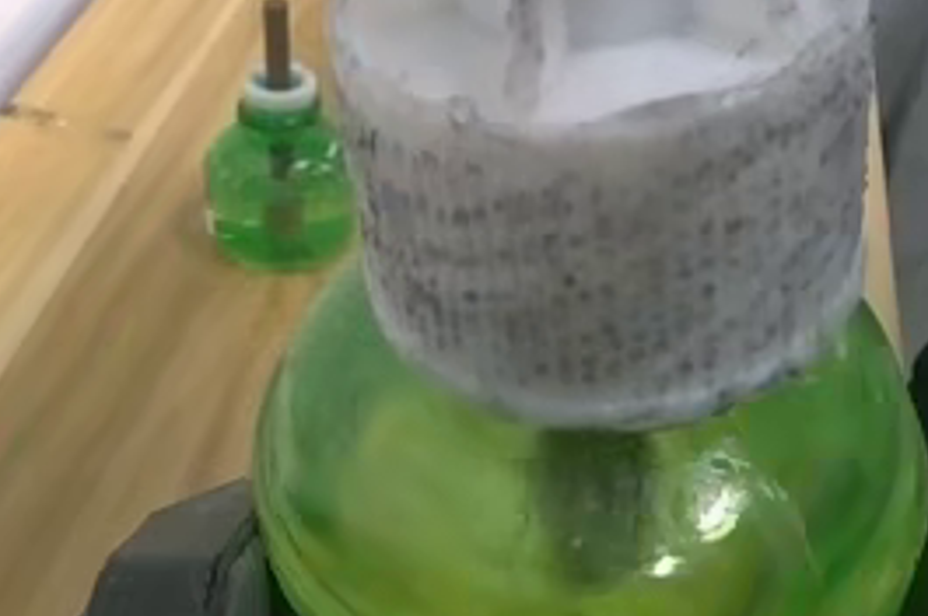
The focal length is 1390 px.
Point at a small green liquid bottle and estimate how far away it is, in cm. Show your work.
Location: (278, 190)
Opposite edges: (281, 1), (281, 271)
Apparent size = 271 - 1 = 270 px
Real size ~ 7.4 cm
Distance = focal length * real size / apparent size = 1390 * 7.4 / 270 = 38.1 cm
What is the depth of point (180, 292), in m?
0.380
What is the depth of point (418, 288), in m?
0.065
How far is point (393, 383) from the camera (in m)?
0.073
